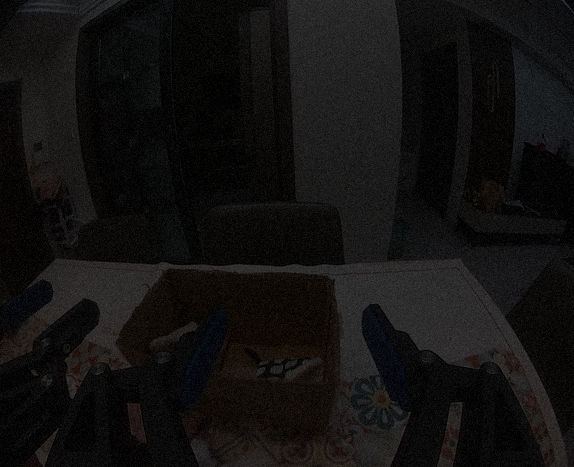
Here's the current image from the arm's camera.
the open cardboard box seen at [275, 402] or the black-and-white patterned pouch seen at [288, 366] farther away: the black-and-white patterned pouch
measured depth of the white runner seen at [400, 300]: 43.9 cm
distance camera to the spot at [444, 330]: 35.0 cm
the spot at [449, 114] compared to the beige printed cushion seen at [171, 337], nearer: the beige printed cushion seen at [171, 337]
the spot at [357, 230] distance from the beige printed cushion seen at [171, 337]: 131.9 cm
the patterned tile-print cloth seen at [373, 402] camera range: 26.0 cm
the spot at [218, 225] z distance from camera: 64.1 cm
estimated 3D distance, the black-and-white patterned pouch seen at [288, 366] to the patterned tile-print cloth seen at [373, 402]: 13.4 cm
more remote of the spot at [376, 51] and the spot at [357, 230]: the spot at [357, 230]
